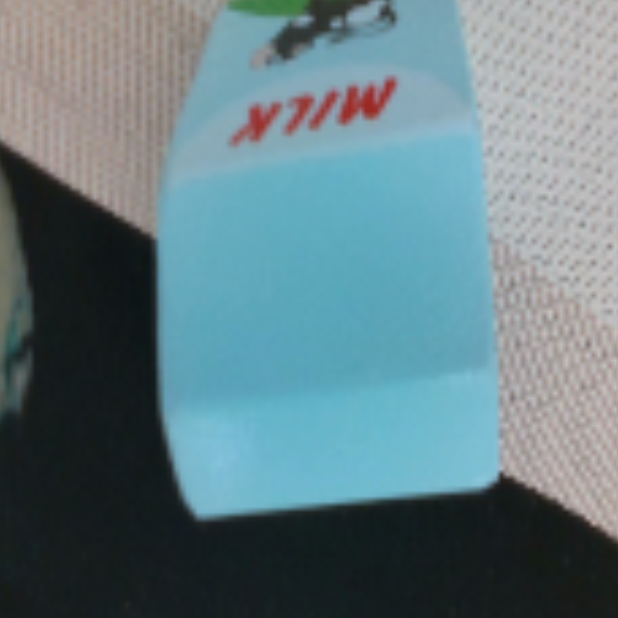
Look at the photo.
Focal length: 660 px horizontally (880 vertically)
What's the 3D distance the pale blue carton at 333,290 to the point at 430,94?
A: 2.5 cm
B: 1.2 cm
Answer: A
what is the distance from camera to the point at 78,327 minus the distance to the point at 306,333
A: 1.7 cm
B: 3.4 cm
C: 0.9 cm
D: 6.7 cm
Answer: D
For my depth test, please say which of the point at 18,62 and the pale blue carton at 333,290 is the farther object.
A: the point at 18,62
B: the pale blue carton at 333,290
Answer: A
